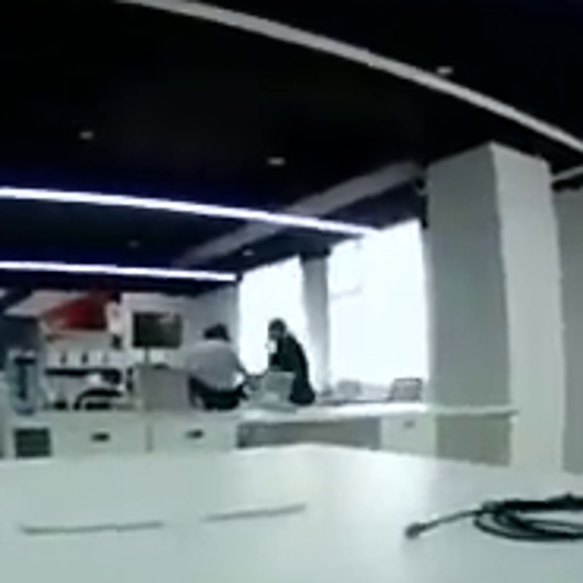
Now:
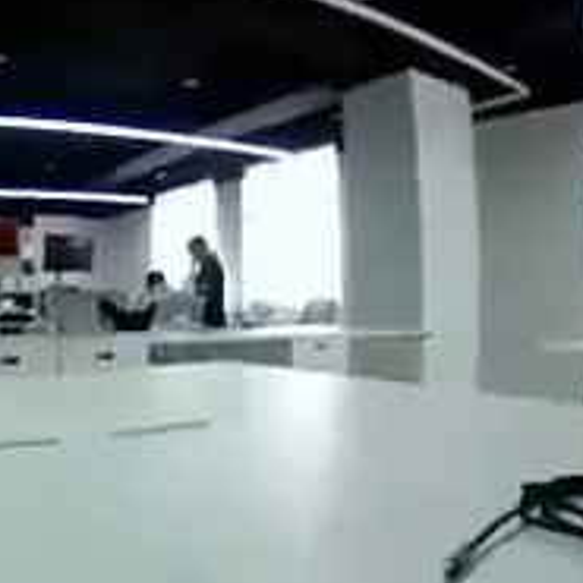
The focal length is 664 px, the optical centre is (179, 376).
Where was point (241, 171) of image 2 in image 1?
[326, 249]
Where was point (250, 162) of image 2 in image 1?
[335, 239]
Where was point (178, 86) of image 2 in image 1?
[262, 164]
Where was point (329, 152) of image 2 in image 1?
[413, 229]
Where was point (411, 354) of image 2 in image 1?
[498, 433]
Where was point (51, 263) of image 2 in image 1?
[140, 339]
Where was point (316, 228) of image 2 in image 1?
[402, 305]
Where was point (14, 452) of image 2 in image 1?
[112, 533]
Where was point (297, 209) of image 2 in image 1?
[383, 287]
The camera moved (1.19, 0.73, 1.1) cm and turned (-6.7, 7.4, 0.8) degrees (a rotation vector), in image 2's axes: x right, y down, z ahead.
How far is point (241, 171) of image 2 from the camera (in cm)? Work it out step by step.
In image 1: (326, 249)
Lens distortion: too large to triangulate
Estimated depth ≈ 609.2 cm
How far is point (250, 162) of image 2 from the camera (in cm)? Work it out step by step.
In image 1: (335, 239)
Lens distortion: too large to triangulate
Estimated depth ≈ 604.1 cm
